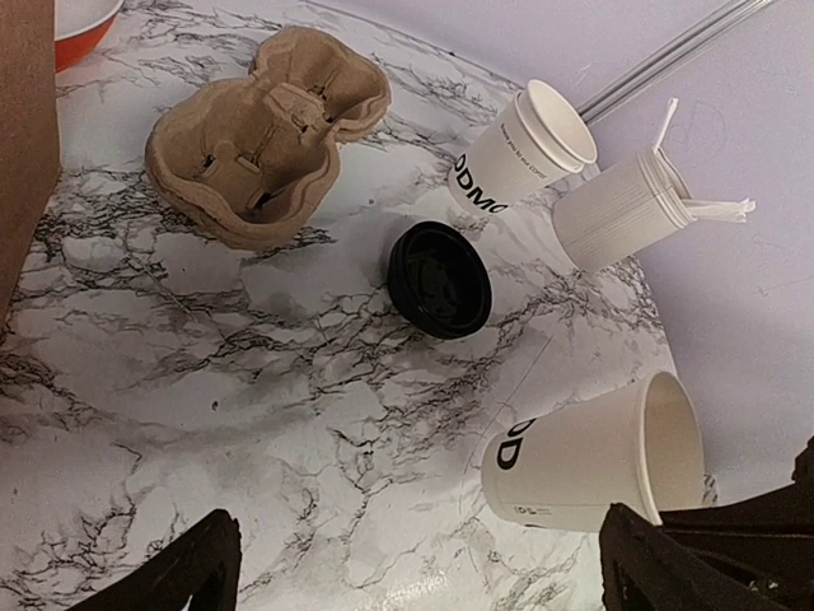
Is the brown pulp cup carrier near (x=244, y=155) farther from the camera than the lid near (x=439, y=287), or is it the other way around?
The lid is more distant.
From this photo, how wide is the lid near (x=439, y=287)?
It measures about 9.0 cm.
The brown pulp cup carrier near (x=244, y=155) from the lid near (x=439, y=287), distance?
I'd say 17.5 cm.
